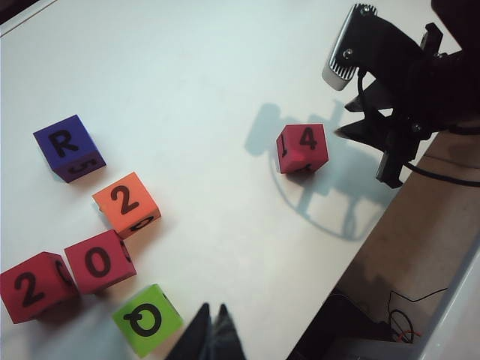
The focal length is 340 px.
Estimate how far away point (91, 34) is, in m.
0.48
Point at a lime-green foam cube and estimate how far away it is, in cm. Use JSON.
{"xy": [148, 320], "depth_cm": 34.3}
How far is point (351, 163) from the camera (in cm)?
49.2
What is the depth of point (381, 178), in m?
0.29
